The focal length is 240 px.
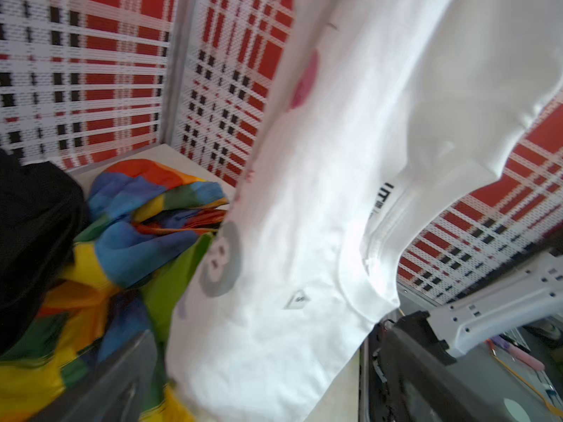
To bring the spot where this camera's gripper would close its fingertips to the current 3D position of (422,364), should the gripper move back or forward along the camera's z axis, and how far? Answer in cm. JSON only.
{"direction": "back", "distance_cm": 1.8}

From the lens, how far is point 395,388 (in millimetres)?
89

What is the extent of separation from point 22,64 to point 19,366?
1.420ft

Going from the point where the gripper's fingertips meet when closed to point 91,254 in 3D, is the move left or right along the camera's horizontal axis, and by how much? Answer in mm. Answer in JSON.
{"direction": "left", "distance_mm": 224}

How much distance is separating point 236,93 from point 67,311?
1.890 feet

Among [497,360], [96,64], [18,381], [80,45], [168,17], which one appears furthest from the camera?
[497,360]

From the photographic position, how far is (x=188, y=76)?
66.0 centimetres

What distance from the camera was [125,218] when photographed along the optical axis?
1.123ft

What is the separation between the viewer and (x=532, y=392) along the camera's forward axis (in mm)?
638

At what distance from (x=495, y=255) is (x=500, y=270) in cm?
4.6

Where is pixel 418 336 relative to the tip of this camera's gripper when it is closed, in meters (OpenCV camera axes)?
(0.225, 0.138, 0.303)

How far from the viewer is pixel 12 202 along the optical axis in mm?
289

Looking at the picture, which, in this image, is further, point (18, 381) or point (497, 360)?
point (497, 360)

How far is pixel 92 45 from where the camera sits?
0.442 metres

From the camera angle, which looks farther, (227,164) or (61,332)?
(227,164)

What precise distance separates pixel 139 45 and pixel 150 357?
66.8 centimetres

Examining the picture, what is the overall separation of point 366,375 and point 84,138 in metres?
0.767

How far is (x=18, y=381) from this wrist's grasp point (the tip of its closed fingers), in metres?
0.332

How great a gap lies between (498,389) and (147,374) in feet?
2.708

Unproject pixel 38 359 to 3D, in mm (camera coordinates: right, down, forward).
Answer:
(-277, 158, 251)

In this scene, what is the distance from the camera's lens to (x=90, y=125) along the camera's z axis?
0.525m

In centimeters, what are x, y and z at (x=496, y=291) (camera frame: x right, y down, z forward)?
(31.3, 11.0, 36.7)

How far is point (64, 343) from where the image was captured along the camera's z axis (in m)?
0.264

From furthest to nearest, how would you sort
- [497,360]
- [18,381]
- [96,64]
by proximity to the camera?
[497,360]
[96,64]
[18,381]

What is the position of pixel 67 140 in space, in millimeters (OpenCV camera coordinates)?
(-480, -148, 495)

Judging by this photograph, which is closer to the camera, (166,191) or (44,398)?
(44,398)

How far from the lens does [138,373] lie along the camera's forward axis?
0.265ft
